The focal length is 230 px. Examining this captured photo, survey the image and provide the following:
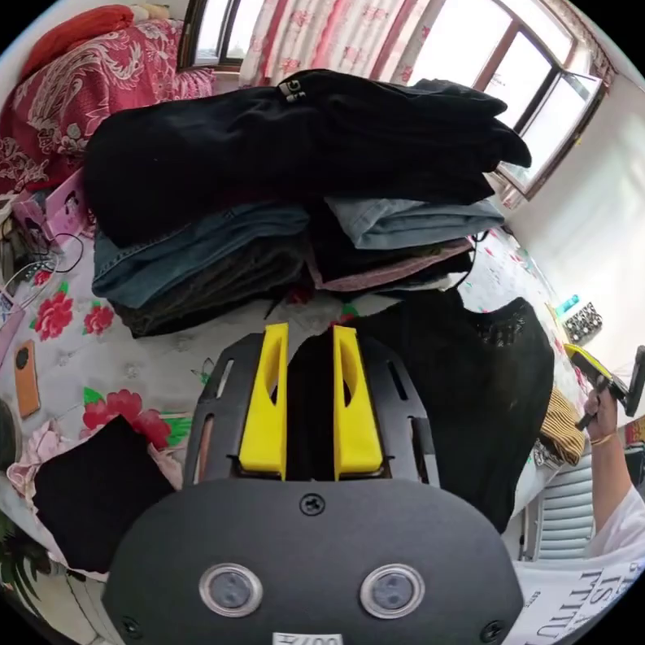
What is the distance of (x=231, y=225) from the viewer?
271mm

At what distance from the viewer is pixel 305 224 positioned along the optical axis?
311 millimetres

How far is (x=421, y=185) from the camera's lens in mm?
242

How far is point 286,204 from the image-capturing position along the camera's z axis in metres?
0.284

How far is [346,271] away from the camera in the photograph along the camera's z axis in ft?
1.302

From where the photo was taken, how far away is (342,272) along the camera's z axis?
0.400 m

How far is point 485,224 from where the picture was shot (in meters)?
0.285

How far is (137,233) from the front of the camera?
8.22 inches
